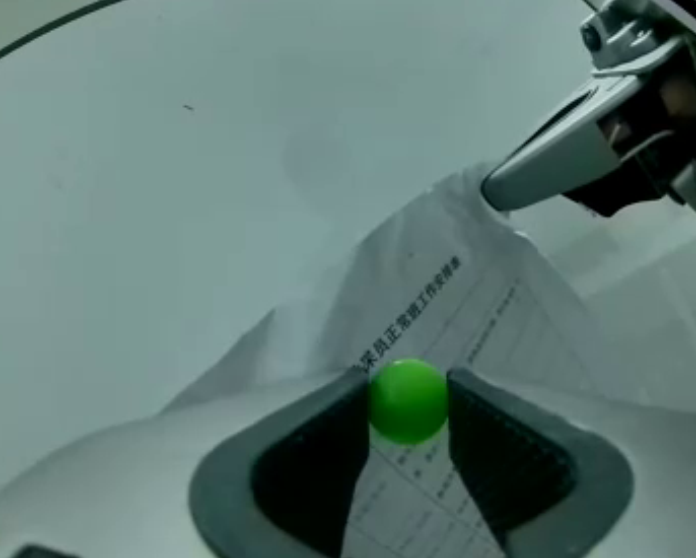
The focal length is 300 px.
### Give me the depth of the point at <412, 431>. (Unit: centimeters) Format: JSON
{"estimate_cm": 11.9}

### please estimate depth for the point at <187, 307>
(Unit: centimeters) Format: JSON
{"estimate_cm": 19.7}

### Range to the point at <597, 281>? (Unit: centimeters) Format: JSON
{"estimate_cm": 21.3}

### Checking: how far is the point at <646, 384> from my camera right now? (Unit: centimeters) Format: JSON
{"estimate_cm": 19.2}

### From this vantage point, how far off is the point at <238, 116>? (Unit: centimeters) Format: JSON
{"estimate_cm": 23.2}

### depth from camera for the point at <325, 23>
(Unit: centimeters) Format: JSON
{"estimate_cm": 26.3}

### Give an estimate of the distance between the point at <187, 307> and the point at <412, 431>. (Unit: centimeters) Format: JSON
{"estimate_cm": 15.6}

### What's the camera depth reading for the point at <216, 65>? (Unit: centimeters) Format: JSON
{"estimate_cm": 24.3}

